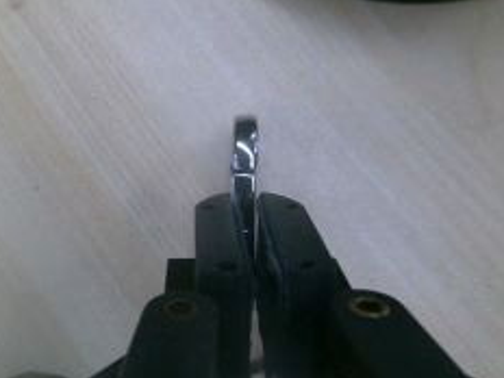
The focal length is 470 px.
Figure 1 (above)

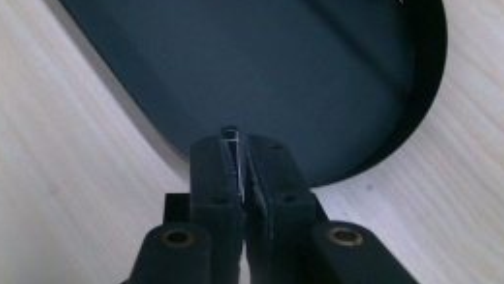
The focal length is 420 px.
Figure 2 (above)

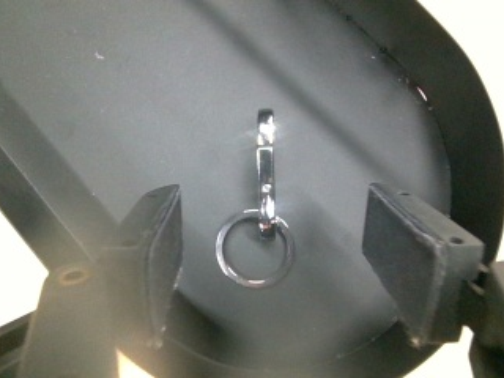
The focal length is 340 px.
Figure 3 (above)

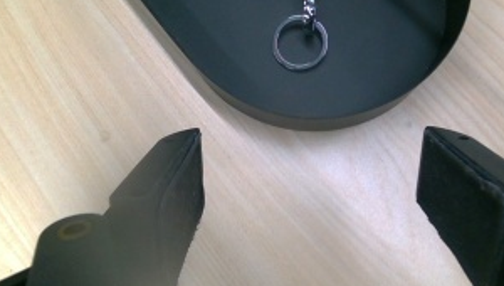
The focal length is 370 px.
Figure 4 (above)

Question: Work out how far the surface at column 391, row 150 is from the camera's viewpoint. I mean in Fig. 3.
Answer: The surface at column 391, row 150 lies at roughly 14.3 cm from the camera.

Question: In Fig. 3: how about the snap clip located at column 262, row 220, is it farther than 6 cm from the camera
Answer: yes

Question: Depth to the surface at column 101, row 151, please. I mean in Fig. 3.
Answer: The distance between the lens and the surface at column 101, row 151 is 14.1 cm.

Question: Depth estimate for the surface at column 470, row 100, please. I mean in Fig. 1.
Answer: From where the picture was taken, the surface at column 470, row 100 is about 13.7 cm away.

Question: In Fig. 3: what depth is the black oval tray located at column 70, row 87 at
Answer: The black oval tray located at column 70, row 87 is at a depth of 14.5 cm.

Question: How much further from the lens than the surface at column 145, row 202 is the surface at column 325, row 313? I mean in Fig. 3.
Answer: Taking the surface at column 145, row 202 as the reference, the surface at column 325, row 313 is farther away by 4.5 cm.

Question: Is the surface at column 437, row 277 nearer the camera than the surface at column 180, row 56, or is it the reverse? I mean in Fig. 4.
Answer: The nearer to the camera, of the surface at column 437, row 277 and the surface at column 180, row 56, is the surface at column 437, row 277.

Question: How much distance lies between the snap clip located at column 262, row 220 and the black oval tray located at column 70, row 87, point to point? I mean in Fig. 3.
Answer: In the real scene, the snap clip located at column 262, row 220 and the black oval tray located at column 70, row 87 are separated by 10.0 cm, point to point.

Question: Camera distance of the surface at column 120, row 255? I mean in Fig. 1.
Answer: The distance between the camera and the surface at column 120, row 255 comes out to 12.8 cm.

